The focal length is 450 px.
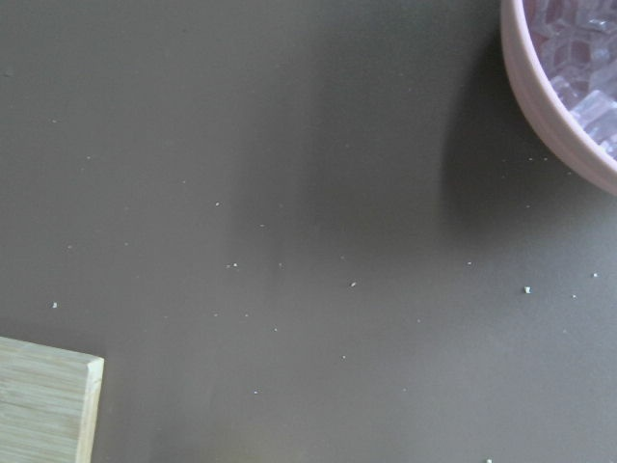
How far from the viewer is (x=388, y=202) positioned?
267 millimetres

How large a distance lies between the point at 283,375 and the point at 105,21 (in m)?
0.257

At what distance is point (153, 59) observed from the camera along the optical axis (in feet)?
0.950

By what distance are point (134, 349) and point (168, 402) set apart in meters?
0.040

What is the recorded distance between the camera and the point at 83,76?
0.295m

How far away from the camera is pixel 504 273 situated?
0.258 metres

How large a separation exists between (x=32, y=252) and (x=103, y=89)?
0.386 feet

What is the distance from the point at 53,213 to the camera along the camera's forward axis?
0.964 ft

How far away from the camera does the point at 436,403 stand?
25.9 centimetres

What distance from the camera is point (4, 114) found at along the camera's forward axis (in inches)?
11.86

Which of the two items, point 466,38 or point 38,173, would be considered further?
point 38,173

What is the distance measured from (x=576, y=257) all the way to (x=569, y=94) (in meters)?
0.098

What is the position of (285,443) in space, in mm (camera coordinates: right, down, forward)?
(-14, 129, 269)

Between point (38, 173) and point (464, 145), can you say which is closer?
point (464, 145)

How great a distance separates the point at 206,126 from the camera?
283 mm

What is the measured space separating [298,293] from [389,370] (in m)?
0.071

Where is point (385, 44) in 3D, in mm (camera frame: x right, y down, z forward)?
(46, -113, 271)

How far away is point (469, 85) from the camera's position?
26.4 cm

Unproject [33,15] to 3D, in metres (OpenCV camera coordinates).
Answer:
(-0.188, -0.146, 0.302)

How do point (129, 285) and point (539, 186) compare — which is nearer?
point (539, 186)

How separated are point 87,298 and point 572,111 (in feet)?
0.957
